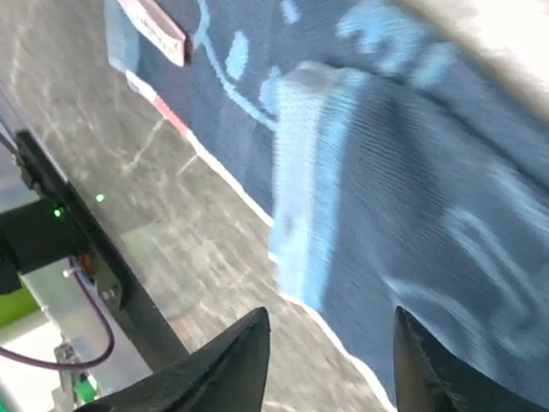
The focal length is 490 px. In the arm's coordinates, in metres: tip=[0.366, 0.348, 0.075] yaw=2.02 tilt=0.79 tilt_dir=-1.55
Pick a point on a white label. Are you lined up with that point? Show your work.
White label: at (149, 18)
Going straight down, the gripper lands at: (407, 267)
Offset right in the image ≈ -0.153 m
Offset up in the image ≈ 0.067 m
Image right, in the arm's axes = (cos(yaw), sin(yaw)) = (cos(2.02), sin(2.02)) = (-0.434, 0.901)
Image up, in the arm's axes = (-sin(yaw), cos(yaw)) = (-0.901, -0.434)
Move = offset right × image right + offset up × image up = -0.153 × (-0.434, 0.901) + 0.067 × (-0.901, -0.434) = (0.006, -0.167) m
Goal = tip + move = (0.366, 0.348) + (0.006, -0.167) = (0.372, 0.181) m
Length of the move = √(0.006² + (-0.167)²) = 0.167 m
Lined up (within 0.02 m)? 0.167 ≥ 0.02, so no
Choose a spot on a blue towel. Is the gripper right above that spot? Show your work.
Blue towel: at (416, 192)
Going straight down, the gripper lands at: (407, 267)
Offset right in the image ≈ 0.002 m
Offset up in the image ≈ 0.029 m
Image right, in the arm's axes = (cos(yaw), sin(yaw)) = (cos(2.02), sin(2.02)) = (-0.434, 0.901)
Image up, in the arm's axes = (-sin(yaw), cos(yaw)) = (-0.901, -0.434)
Move = offset right × image right + offset up × image up = 0.002 × (-0.434, 0.901) + 0.029 × (-0.901, -0.434) = (-0.027, -0.011) m
Goal = tip + move = (0.366, 0.348) + (-0.027, -0.011) = (0.339, 0.337) m
Length of the move = √((-0.027)² + (-0.011)²) = 0.029 m
Lined up (within 0.02 m)? 0.029 ≥ 0.02, so no
